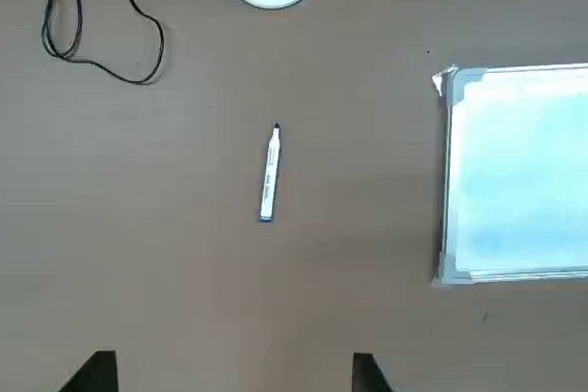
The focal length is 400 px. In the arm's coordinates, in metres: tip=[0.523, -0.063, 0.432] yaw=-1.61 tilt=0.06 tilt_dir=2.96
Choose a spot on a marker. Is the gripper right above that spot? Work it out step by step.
Marker: at (273, 145)
Spot straight below the gripper: (260, 207)
Error right in the picture ≈ 0.019 m
Error up in the picture ≈ 0.089 m
Picture right, in the arm's axes = (cos(yaw), sin(yaw)) = (cos(-1.61), sin(-1.61)) = (-0.039, -0.999)
Picture up, in the arm's axes = (-sin(yaw), cos(yaw)) = (0.999, -0.039)
Move = error right × picture right + error up × picture up = 0.019 × (-0.039, -0.999) + 0.089 × (0.999, -0.039) = (0.088, -0.022) m
Goal = tip + move = (0.523, -0.063) + (0.088, -0.022) = (0.611, -0.085) m
Length of the move = √(0.088² + (-0.022)²) = 0.091 m
Lined up (within 0.02 m)? 0.091 ≥ 0.02, so no
